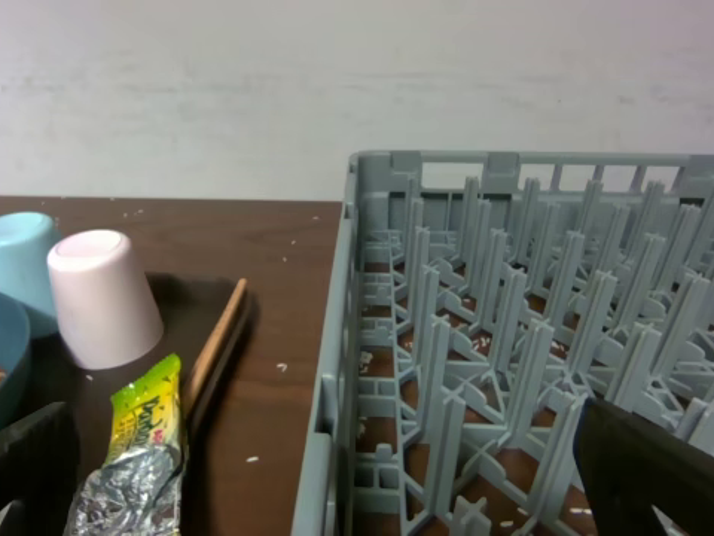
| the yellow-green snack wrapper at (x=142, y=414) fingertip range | 22 cm. |
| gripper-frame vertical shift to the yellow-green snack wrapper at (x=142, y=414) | 13 cm down. |
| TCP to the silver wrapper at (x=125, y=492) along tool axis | 10 cm. |
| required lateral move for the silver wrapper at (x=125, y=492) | Left. |
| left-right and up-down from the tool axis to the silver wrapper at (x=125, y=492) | 10 cm left and 13 cm down. |
